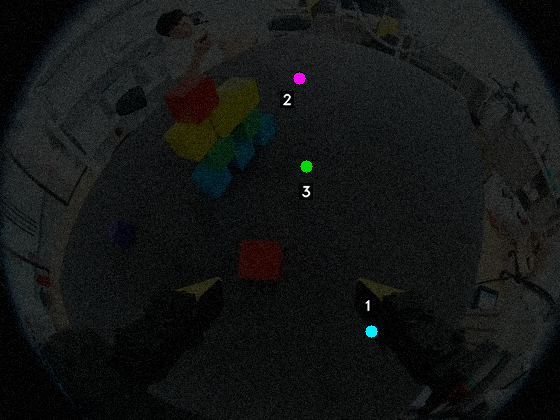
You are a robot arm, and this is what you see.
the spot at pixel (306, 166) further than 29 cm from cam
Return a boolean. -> False
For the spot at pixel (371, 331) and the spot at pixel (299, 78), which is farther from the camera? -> The spot at pixel (299, 78)
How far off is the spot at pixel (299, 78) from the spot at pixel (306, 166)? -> 22.5 cm
